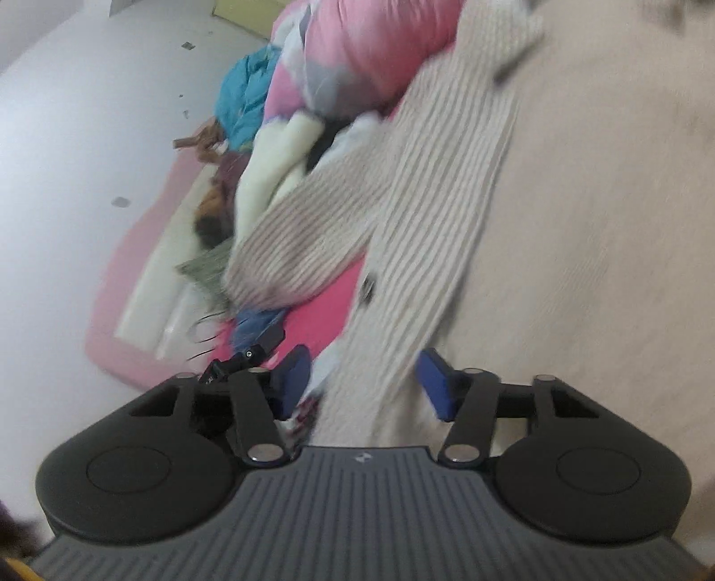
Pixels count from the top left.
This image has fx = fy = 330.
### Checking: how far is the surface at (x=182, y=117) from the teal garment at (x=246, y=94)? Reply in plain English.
I'd say 86.6 cm.

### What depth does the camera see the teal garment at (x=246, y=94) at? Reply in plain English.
The camera is 97.6 cm from the teal garment at (x=246, y=94).

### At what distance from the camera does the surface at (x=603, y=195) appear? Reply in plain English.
It's about 15.0 cm away.

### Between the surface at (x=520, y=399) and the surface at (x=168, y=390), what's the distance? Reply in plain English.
About 9.5 cm.

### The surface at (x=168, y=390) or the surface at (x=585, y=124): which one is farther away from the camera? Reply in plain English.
It's the surface at (x=585, y=124).

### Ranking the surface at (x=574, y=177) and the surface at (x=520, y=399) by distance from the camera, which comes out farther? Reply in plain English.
the surface at (x=574, y=177)

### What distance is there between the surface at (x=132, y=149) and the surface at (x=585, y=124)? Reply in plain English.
That's roughly 182.8 cm.

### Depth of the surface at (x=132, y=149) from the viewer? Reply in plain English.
Close to 132.9 cm.

